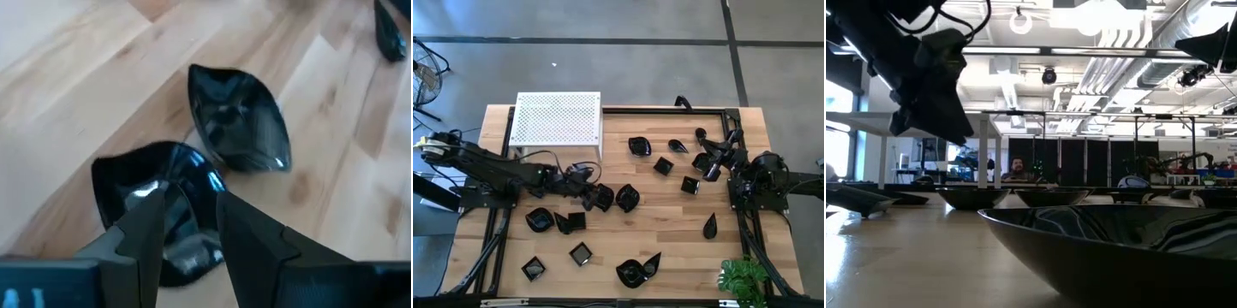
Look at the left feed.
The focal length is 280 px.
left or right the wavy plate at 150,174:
left
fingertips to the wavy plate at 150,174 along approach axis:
7.5 centimetres
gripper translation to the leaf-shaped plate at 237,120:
right by 4.4 centimetres, then up by 0.7 centimetres, then forward by 12.1 centimetres
